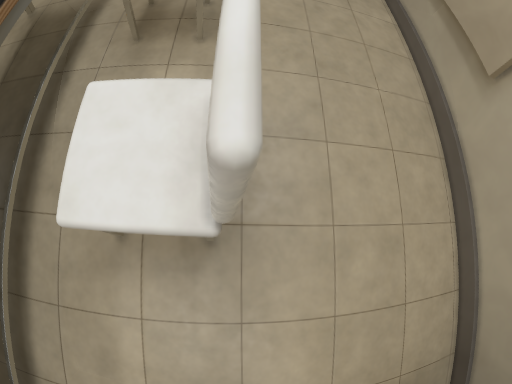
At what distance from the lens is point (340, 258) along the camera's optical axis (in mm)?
1205

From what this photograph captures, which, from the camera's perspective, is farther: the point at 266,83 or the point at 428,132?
the point at 428,132

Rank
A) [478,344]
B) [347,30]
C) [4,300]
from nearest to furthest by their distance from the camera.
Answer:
[4,300]
[478,344]
[347,30]

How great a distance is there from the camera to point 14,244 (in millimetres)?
949

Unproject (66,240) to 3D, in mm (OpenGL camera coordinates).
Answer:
(-913, -234, -1019)

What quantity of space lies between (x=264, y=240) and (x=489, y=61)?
1669 millimetres

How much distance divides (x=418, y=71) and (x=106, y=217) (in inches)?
89.75

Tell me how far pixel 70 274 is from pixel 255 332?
91.1cm

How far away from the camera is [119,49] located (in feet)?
4.350

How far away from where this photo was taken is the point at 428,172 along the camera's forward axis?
143.5 centimetres

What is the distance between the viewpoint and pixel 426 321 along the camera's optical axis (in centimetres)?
118.3

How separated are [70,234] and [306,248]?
44.92 inches

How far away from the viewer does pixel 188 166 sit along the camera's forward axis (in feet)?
2.268

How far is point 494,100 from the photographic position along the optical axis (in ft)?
3.455

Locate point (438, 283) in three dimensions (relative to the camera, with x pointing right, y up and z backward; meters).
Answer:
(1.107, -0.555, -1.254)

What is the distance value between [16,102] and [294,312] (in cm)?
208.0

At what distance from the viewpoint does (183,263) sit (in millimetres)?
1092

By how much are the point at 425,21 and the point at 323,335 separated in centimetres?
241.0

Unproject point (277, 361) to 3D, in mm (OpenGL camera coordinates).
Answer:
(99, -783, -1034)

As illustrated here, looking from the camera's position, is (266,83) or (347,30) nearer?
(266,83)

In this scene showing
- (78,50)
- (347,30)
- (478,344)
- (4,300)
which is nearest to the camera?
(4,300)

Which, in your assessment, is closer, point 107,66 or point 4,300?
point 4,300

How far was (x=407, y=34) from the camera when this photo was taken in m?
1.739
